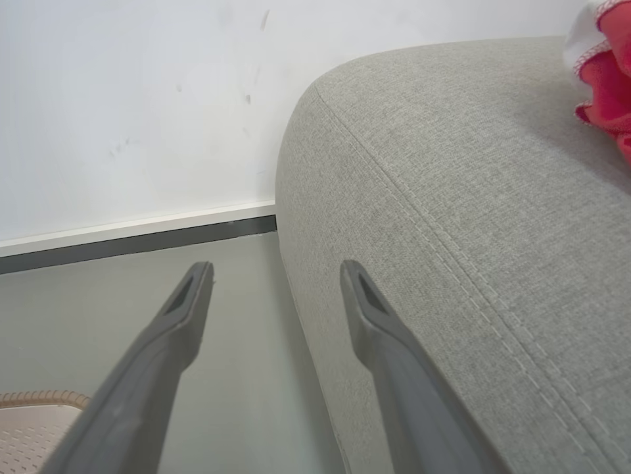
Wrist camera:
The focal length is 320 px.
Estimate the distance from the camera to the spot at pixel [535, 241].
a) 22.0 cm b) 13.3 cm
b) 13.3 cm
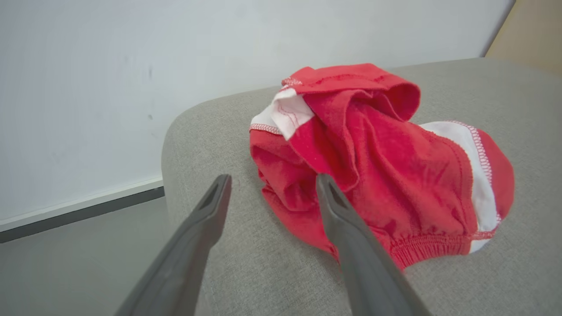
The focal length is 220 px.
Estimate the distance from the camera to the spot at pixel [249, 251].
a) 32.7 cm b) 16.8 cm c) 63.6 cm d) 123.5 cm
b) 16.8 cm
